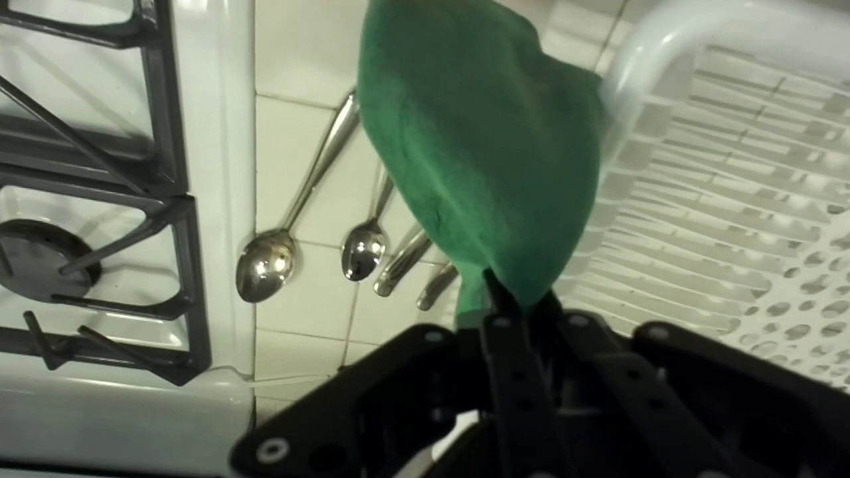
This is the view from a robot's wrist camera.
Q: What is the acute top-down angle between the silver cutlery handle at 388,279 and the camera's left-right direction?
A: 58°
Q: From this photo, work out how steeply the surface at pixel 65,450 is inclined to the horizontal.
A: 35°
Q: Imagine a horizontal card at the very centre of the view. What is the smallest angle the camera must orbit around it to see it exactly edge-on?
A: 50°
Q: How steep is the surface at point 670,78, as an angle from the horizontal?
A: 26°
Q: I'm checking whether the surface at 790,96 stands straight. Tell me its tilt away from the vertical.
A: 88°
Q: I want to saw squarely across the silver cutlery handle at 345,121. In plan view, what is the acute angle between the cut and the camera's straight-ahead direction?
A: 60°
